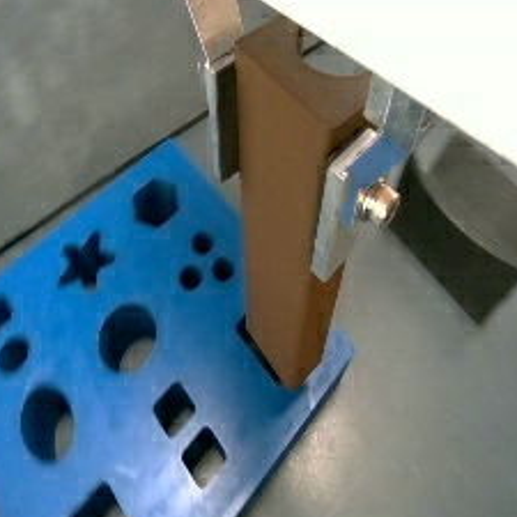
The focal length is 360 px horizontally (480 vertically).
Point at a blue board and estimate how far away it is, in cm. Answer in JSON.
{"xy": [180, 440], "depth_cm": 23.9}
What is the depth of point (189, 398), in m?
0.26
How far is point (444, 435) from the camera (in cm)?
29.1
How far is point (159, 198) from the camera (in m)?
0.34
